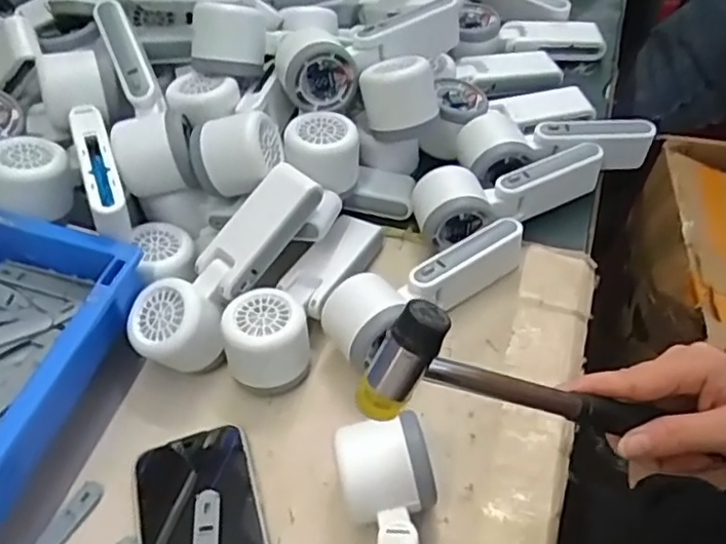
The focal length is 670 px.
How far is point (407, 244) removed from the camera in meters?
0.555

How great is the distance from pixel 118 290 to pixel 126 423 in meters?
0.095

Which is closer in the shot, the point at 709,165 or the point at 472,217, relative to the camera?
the point at 472,217

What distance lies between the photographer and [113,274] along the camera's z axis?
1.514ft

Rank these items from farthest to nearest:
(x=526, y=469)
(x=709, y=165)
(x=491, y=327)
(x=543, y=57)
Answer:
(x=709, y=165), (x=543, y=57), (x=491, y=327), (x=526, y=469)

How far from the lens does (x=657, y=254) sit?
889mm

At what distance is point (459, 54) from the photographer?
643mm

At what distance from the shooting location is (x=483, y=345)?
0.490 m

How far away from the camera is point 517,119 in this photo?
607mm

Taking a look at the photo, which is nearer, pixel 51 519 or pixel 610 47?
pixel 51 519

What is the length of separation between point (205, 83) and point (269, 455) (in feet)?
0.965

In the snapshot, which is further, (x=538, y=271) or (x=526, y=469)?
(x=538, y=271)

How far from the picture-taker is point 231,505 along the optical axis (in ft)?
1.379

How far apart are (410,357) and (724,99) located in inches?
35.44

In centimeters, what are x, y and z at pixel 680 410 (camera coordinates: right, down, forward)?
(17.0, 7.4, 35.4)

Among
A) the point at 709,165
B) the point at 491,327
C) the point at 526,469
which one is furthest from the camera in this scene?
the point at 709,165

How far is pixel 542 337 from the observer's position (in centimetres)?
49.0

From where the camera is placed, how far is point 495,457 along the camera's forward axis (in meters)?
0.439

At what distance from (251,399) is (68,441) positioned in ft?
0.408

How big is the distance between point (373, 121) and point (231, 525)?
1.024ft

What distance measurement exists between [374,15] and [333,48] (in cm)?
18.6

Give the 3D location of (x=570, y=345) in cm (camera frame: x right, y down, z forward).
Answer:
(15.2, 5.4, 48.8)

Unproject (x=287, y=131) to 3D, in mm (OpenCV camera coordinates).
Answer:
(-59, -109, 524)
